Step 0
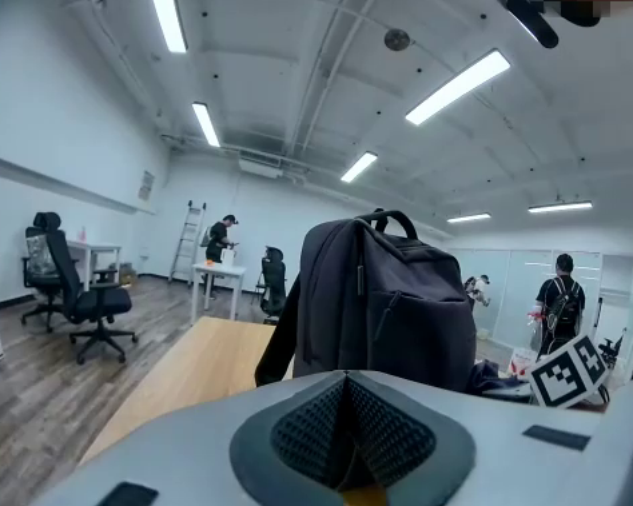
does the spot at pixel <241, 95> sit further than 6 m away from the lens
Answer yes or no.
No.
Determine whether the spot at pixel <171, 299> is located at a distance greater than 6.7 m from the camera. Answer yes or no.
No.
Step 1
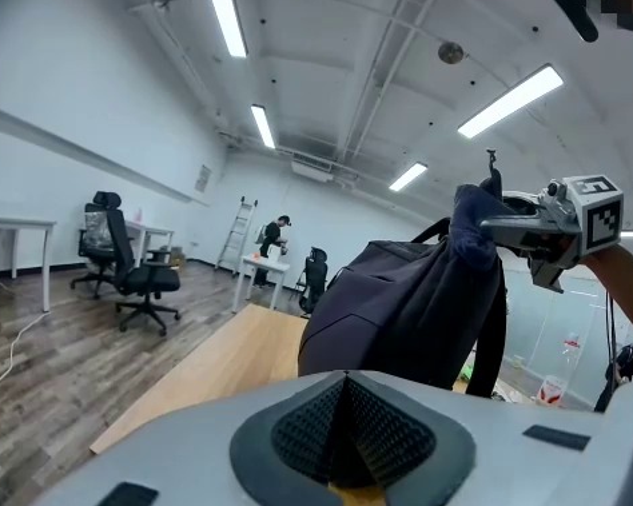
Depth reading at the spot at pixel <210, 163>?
Roughly 4.26 m from the viewpoint.
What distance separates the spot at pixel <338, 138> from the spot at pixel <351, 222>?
I'd say 1.91 m.
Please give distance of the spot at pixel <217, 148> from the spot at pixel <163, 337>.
They're about 4.25 m apart.
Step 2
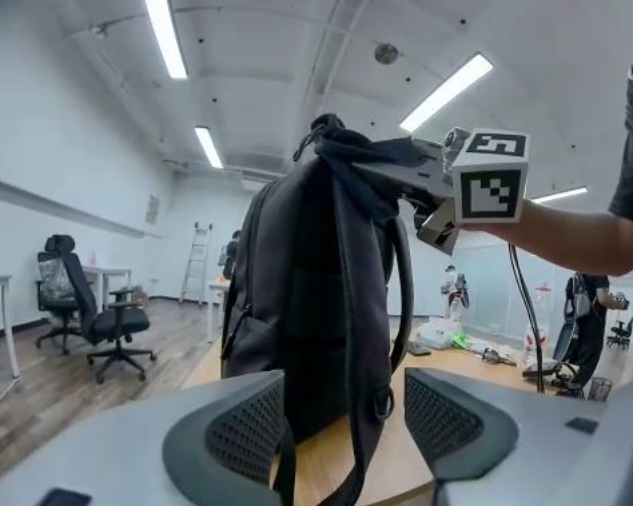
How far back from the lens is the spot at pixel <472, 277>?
Roughly 4.77 m.
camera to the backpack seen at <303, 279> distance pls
0.22 m from the camera.
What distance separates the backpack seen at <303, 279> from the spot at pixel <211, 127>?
About 4.26 m apart.
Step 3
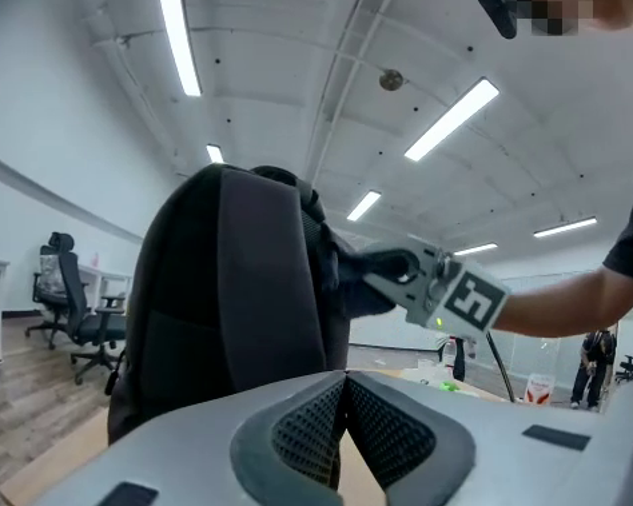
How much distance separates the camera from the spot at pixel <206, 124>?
It's 2.96 m away.
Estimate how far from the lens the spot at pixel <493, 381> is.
The camera is 2.66 m from the spot at pixel <493, 381>.
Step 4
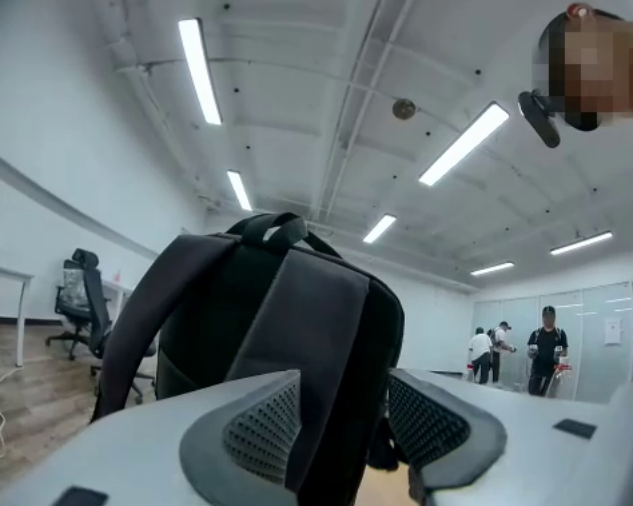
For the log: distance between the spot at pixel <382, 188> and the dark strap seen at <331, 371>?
Looks like 3.95 m.
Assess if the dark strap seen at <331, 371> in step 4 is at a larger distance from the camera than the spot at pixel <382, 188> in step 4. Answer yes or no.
No.
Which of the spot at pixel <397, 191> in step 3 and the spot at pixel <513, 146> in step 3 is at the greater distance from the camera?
The spot at pixel <397, 191> in step 3.
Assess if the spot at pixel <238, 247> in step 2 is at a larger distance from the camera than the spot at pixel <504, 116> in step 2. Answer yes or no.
No.
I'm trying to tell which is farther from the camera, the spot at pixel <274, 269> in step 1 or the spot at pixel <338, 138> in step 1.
That's the spot at pixel <338, 138> in step 1.
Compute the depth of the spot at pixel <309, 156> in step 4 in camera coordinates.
3.23 m, roughly.
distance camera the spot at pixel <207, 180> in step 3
The camera is 0.18 m from the spot at pixel <207, 180> in step 3.
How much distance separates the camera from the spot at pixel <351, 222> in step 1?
Roughly 4.80 m.
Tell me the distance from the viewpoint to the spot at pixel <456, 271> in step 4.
Somewhere near 5.07 m.
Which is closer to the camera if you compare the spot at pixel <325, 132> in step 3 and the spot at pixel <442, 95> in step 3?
The closer one is the spot at pixel <442, 95> in step 3.
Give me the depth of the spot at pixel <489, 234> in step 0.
Looks like 4.41 m.
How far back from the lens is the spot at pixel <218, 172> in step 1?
It's 4.69 m away.
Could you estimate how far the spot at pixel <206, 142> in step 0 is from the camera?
Its depth is about 3.87 m.
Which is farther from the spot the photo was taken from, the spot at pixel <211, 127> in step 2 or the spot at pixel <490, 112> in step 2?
Looks like the spot at pixel <211, 127> in step 2.
